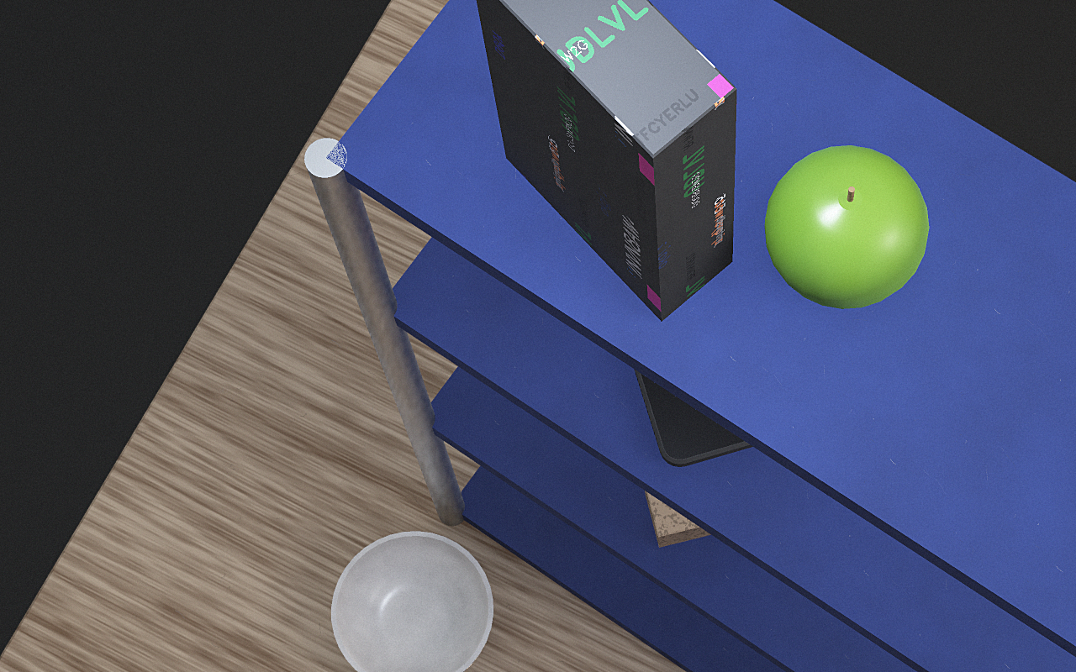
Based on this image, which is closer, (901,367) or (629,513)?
(901,367)

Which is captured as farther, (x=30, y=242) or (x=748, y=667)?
(x=30, y=242)

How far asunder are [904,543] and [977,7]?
1509 mm

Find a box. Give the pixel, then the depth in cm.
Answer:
(619, 135), 91.4 cm

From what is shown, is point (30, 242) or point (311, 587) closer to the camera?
point (311, 587)

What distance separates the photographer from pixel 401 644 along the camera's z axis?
1.608m

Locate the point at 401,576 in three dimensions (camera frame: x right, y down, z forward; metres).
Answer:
(-0.085, 0.150, 1.620)

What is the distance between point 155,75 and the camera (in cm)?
249.8

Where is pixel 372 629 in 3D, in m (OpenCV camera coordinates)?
(-0.102, 0.182, 1.611)

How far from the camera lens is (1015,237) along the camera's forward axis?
3.493ft

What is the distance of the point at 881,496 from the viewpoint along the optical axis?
1.033m

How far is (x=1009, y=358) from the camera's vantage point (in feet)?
3.438

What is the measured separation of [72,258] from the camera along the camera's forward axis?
244.1cm

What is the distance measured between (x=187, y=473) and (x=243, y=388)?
6.5 cm

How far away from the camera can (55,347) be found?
2413 mm

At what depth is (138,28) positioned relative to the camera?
8.252 ft

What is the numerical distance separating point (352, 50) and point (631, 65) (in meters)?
1.607

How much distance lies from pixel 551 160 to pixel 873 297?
138 millimetres
